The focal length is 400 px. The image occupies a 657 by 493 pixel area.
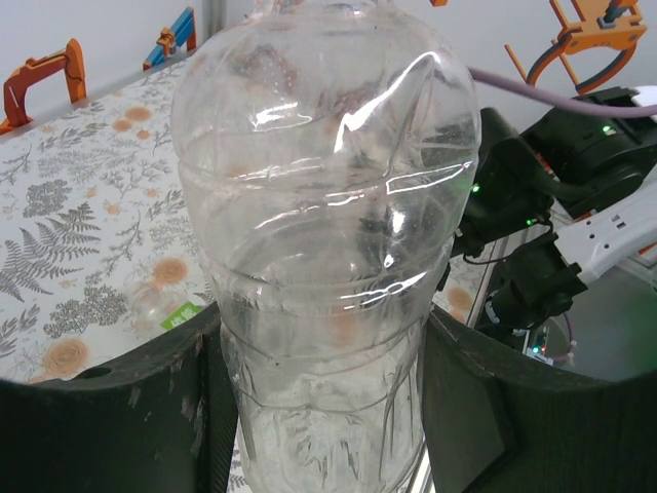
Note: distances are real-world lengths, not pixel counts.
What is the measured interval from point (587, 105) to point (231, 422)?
12.99 inches

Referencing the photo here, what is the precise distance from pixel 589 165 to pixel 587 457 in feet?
0.985

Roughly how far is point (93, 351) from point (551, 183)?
46.9 centimetres

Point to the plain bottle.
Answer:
[329,205]

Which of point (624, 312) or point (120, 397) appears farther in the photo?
point (624, 312)

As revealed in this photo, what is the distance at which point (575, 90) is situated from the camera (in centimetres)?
64.1

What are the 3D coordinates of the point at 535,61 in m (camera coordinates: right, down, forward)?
(0.341, -0.301, 0.644)

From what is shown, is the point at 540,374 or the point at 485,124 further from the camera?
the point at 485,124

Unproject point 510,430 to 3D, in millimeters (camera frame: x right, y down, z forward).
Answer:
(28, 28, 61)

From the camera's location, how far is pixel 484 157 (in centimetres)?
28.0

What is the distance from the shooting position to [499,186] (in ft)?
0.967

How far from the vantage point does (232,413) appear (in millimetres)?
122

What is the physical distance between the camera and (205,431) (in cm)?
9.9

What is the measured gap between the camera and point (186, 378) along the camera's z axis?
0.086 metres

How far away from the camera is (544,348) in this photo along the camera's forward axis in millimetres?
577

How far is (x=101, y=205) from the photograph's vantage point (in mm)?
551

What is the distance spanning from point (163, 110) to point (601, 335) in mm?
812

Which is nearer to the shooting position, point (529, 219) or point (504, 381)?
point (504, 381)
